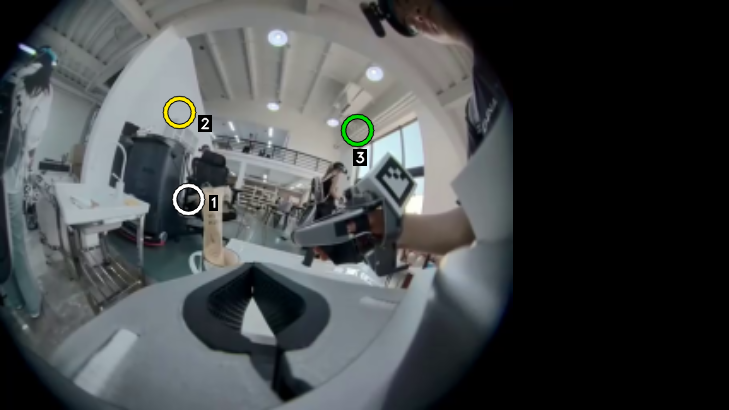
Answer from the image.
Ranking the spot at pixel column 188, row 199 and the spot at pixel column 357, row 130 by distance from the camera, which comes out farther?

In terms of distance to the camera, between the spot at pixel column 188, row 199 and the spot at pixel column 357, row 130 the larger belongs to the spot at pixel column 357, row 130.

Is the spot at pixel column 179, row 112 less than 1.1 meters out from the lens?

no

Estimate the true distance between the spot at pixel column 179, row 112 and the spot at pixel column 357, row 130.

A straight line from the spot at pixel column 179, row 112 to the spot at pixel column 357, row 130 would be 6.79 meters long.

